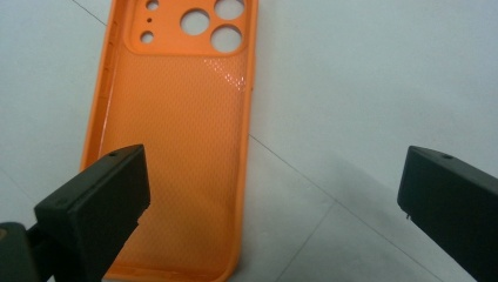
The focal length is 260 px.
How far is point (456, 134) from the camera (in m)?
0.119
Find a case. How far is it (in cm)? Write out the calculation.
Position in the image: (176, 135)
Endpoints: (87, 132), (247, 145)
Size in pixels = √((247 − 87)² + (145 − 132)²) = 161 px
Actual size ≈ 7.9 cm
Depth = focal length × actual size ÷ size in pixels = 260 × 7.9 ÷ 161 = 12.8 cm
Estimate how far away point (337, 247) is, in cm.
11.3
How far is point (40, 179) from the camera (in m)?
0.129
